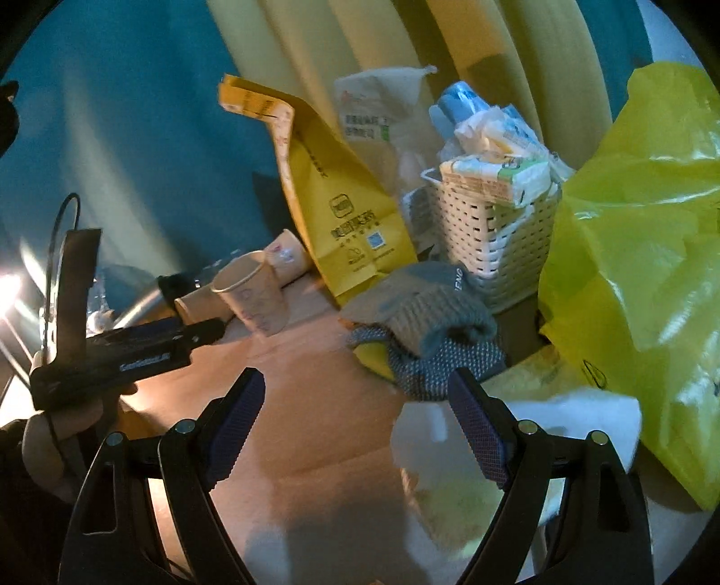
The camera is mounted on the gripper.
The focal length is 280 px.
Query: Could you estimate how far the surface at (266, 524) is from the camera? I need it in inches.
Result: About 6in.
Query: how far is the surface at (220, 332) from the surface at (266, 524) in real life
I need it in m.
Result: About 0.16m.
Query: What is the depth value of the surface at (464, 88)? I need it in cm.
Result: About 17cm.
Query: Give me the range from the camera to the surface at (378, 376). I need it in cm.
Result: About 23cm.
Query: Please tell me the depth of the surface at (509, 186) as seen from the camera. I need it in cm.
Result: About 13cm.
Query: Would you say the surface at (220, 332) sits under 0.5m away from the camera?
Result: Yes.
